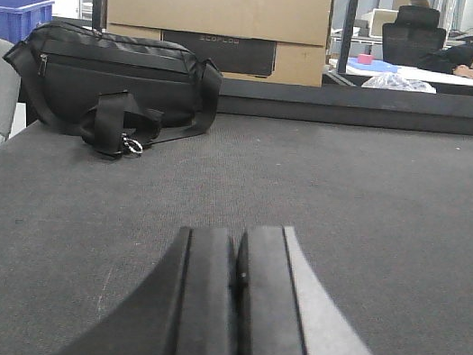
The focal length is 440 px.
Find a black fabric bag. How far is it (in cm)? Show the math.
Pixel: (105, 88)
Endpoints: (21, 76), (216, 113)
Size in pixels = sqrt((216 - 21)**2 + (113 - 76)**2) = 198 px
Real size ~ 32.6 cm
Distance from the camera = focal length * real size / size in pixels = 440 * 32.6 / 198 = 72.4 cm
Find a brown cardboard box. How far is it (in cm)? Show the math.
Pixel: (263, 25)
Endpoints: (106, 10), (326, 35)
Size in pixels = sqrt((326 - 106)**2 + (35 - 10)**2) = 221 px
Real size ~ 46.5 cm
Distance from the camera = focal length * real size / size in pixels = 440 * 46.5 / 221 = 92.6 cm
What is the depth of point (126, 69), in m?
0.740
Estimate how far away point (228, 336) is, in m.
0.073
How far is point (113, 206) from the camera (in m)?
0.495
